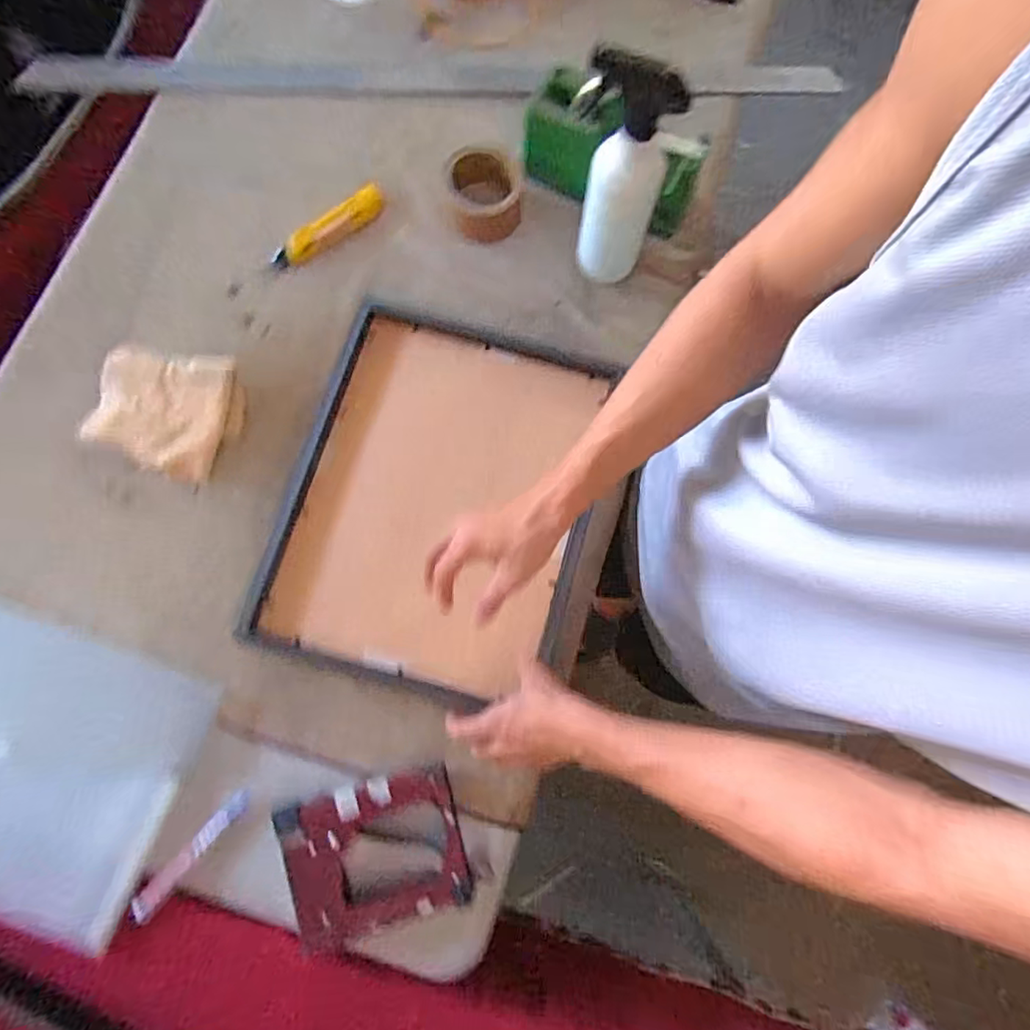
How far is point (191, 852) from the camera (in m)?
0.517
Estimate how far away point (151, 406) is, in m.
0.578
